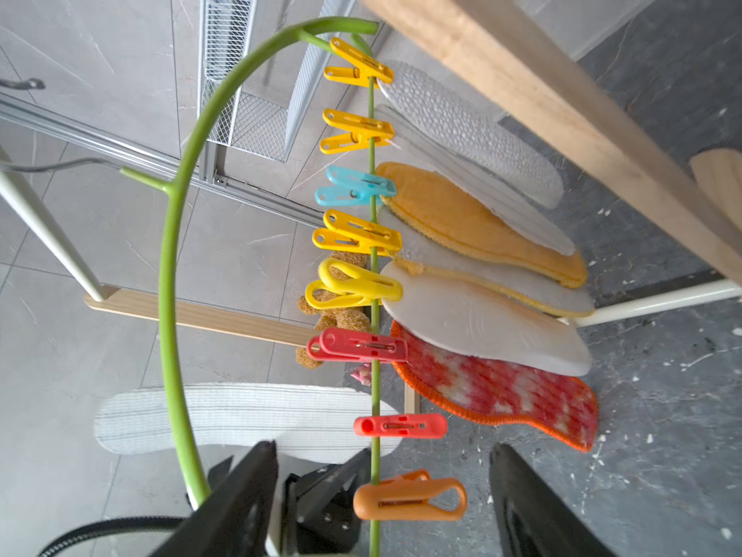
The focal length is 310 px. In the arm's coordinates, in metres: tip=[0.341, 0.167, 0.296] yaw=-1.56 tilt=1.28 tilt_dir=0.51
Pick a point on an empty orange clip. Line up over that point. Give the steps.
Empty orange clip: at (411, 497)
Where the gripper would land: (723, 472)
Error right in the image ≈ -0.056 m
Error up in the image ≈ -0.013 m
Image right, in the arm's axes = (cos(yaw), sin(yaw)) = (cos(-1.56), sin(-1.56)) = (0.011, -1.000)
Image up, in the arm's axes = (-sin(yaw), cos(yaw)) = (1.000, 0.011)
Move = error right × image right + error up × image up = -0.056 × (0.011, -1.000) + (-0.013) × (1.000, 0.011) = (-0.014, 0.056) m
Target = tip + move = (0.341, 0.167) + (-0.014, 0.056) = (0.327, 0.223) m
Distance to move = √((-0.014)² + 0.056²) = 0.058 m
Lined up before the move (within 0.02 m)? 0.058 ≥ 0.02, so no
